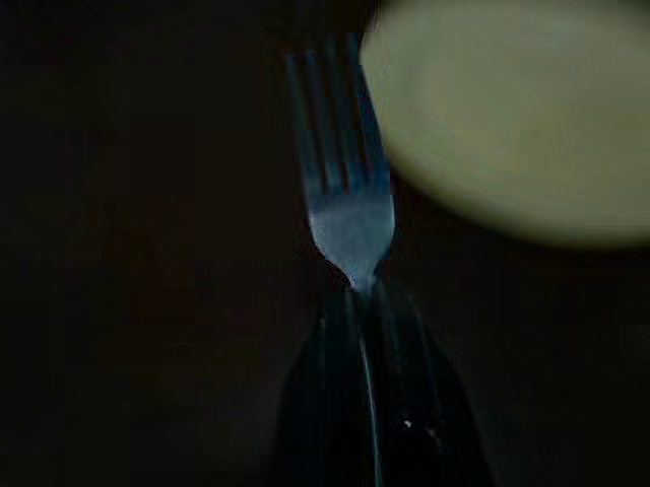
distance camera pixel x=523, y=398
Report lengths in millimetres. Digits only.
140

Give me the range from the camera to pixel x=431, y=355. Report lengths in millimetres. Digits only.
76

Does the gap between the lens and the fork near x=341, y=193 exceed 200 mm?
No

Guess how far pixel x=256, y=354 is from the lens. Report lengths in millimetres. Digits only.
151

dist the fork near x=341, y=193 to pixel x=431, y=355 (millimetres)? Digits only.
56

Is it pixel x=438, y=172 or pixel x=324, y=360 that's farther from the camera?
pixel x=438, y=172

